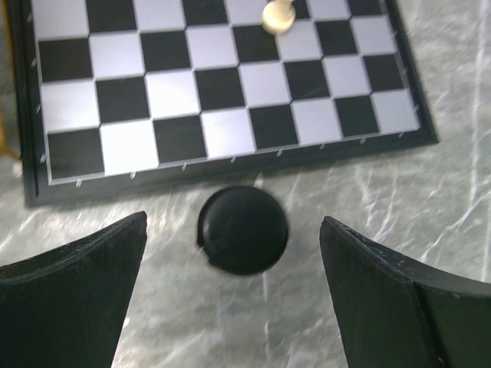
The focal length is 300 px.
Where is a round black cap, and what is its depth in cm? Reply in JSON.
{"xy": [242, 222], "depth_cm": 12.9}
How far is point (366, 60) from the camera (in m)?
0.254
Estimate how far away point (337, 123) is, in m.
0.239
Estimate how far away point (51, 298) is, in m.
0.077
